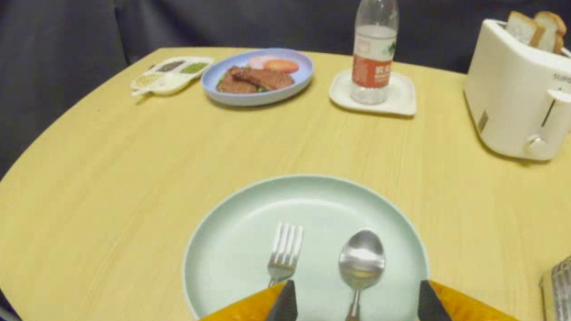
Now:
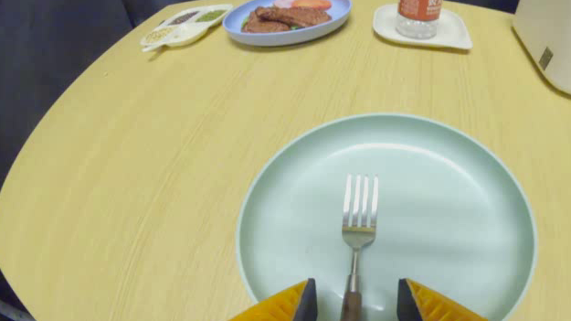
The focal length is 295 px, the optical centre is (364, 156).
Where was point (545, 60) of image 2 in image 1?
[483, 123]
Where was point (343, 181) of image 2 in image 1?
[274, 227]
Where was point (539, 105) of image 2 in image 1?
[472, 167]
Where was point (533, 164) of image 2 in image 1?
[451, 220]
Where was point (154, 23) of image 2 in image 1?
[145, 66]
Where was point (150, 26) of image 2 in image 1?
[141, 69]
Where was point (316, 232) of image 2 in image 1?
[249, 266]
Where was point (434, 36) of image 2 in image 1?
[383, 101]
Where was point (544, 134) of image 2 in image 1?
[469, 193]
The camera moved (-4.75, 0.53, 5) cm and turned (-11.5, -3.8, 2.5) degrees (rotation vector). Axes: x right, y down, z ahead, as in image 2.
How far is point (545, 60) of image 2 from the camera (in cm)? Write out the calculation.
In image 1: (483, 123)
Lens distortion: too large to triangulate
Depth by eye ~ 32.3 cm
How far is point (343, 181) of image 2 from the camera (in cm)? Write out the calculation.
In image 1: (274, 227)
Lens distortion: too large to triangulate
Depth by eye ~ 22.0 cm
